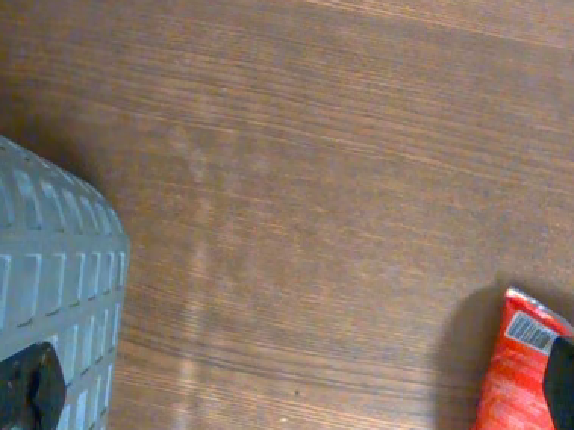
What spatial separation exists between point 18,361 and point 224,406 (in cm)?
28.4

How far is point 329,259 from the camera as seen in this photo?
0.348 meters

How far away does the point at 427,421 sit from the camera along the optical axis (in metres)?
0.338

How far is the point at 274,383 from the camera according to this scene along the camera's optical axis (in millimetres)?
347

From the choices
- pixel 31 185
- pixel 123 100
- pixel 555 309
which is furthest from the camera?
pixel 123 100

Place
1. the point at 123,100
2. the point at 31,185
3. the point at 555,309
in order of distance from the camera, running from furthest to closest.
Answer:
the point at 123,100 → the point at 555,309 → the point at 31,185

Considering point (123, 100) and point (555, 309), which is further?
point (123, 100)

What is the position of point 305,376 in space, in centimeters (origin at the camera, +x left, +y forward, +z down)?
(-1.3, 34.5, 11.1)

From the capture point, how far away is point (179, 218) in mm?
357

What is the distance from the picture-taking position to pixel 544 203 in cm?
34.1

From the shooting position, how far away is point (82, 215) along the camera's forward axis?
0.256 m

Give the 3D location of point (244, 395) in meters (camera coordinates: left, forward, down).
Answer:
(0.029, 0.347, 0.125)

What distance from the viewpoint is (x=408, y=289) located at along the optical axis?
34.4cm

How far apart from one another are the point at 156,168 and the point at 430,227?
7.92 inches

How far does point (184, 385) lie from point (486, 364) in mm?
211

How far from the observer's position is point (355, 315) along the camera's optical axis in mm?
345

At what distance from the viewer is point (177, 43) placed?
36.4cm

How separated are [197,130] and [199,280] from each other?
108 mm

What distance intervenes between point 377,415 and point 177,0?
333 mm

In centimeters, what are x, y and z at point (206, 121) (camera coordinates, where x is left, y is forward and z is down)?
(5.8, 35.9, -6.8)

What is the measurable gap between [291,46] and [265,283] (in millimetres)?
174

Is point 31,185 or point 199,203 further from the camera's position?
point 199,203
